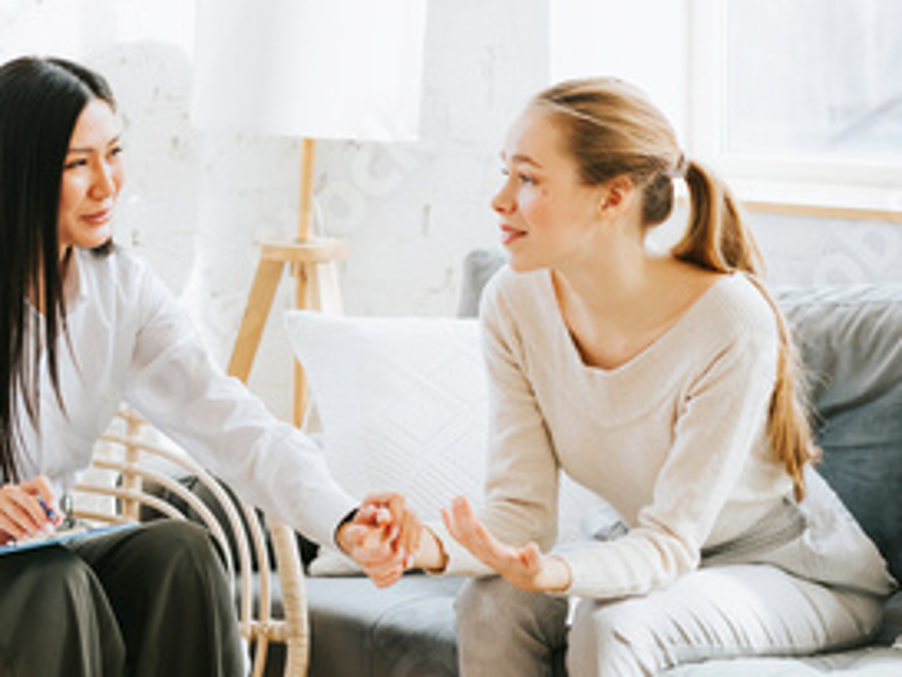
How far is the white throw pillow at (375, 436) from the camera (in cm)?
300.4
